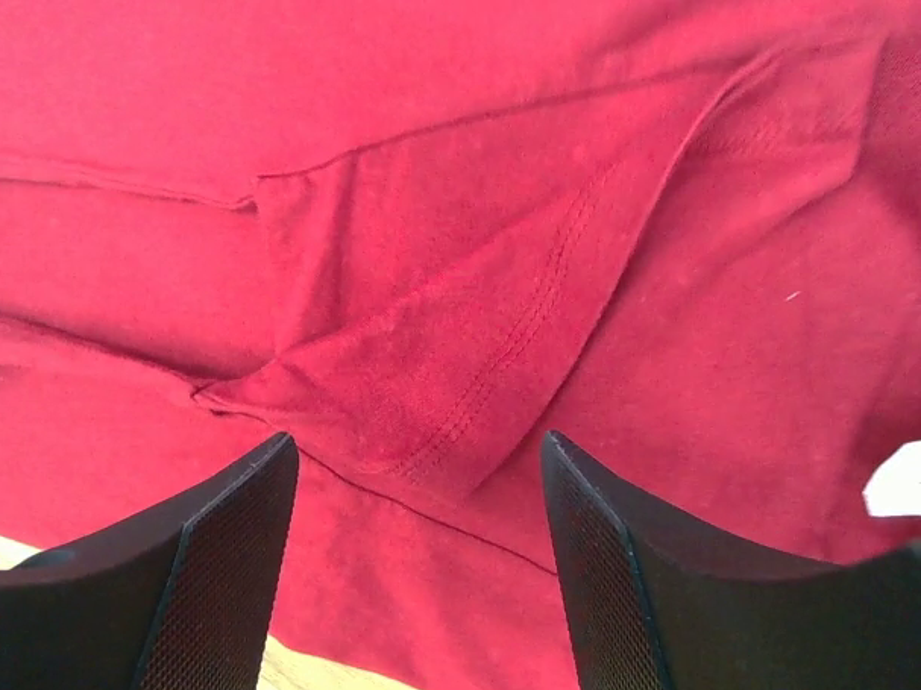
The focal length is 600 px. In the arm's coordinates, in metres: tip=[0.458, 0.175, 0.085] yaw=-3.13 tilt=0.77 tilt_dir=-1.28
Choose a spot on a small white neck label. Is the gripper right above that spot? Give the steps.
Small white neck label: pixel (894, 483)
Spot straight below the gripper: (463, 402)
Offset right in the image ≈ 0.126 m
Offset up in the image ≈ -0.017 m
Image right, in the arm's axes = (cos(yaw), sin(yaw)) = (cos(-3.13), sin(-3.13)) = (-1.000, -0.012)
Image up, in the arm's axes = (-sin(yaw), cos(yaw)) = (0.012, -1.000)
Move = offset right × image right + offset up × image up = 0.126 × (-1.000, -0.012) + (-0.017) × (0.012, -1.000) = (-0.126, 0.015) m
Target = tip + move = (0.458, 0.175) + (-0.126, 0.015) = (0.332, 0.190) m
Length of the move = √((-0.126)² + 0.015²) = 0.127 m
Lined up (within 0.02 m)? 0.127 ≥ 0.02, so no
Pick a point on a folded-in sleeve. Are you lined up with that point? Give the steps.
Folded-in sleeve: pixel (466, 304)
Spot straight below the gripper: (463, 402)
Offset right in the image ≈ 0.000 m
Offset up in the image ≈ 0.033 m
Image right, in the arm's axes = (cos(yaw), sin(yaw)) = (cos(-3.13), sin(-3.13)) = (-1.000, -0.012)
Image up, in the arm's axes = (-sin(yaw), cos(yaw)) = (0.012, -1.000)
Move = offset right × image right + offset up × image up = 0.000 × (-1.000, -0.012) + 0.033 × (0.012, -1.000) = (0.000, -0.033) m
Target = tip + move = (0.458, 0.175) + (0.000, -0.033) = (0.458, 0.142) m
Length of the move = √(0.000² + (-0.033)²) = 0.033 m
Lined up (within 0.02 m)? 0.033 ≥ 0.02, so no
